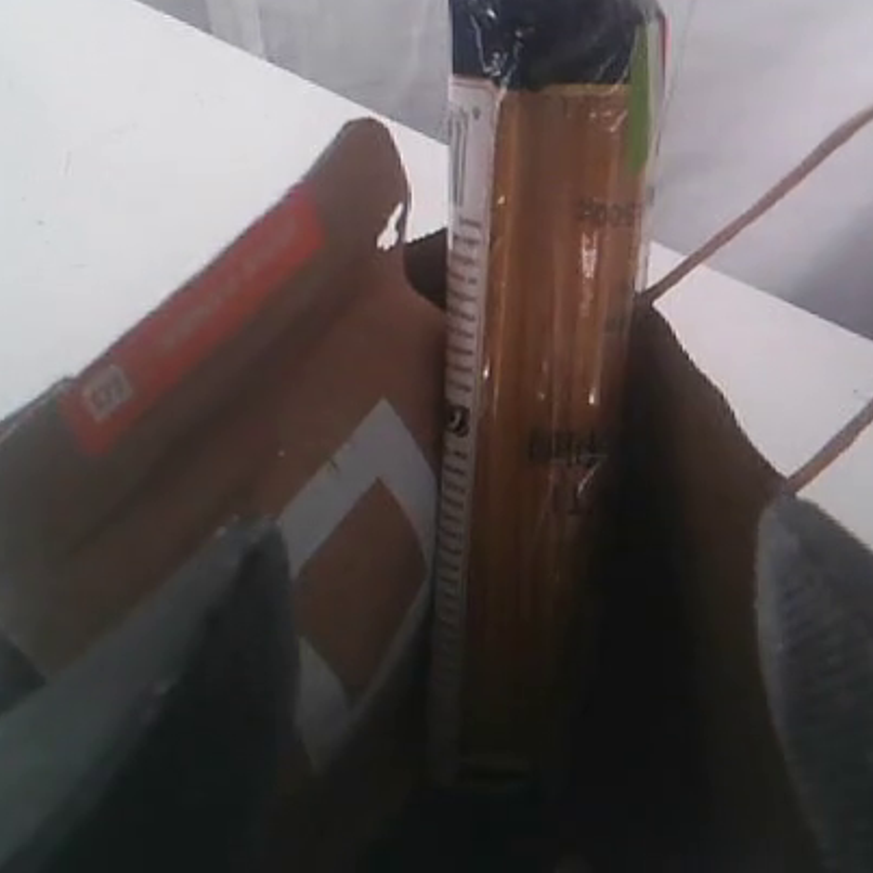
Question: How far is the pouch from me, looking through this camera?
(a) 0.404 m
(b) 0.204 m
Answer: b

Question: Going 0.2 m along the direction the fingers point: short of the spaghetti packet still?
(a) Yes
(b) No
Answer: b

Question: What's the horizontal offset of the spaghetti packet from the tool tip in this view?
Answer: 0.011 m right

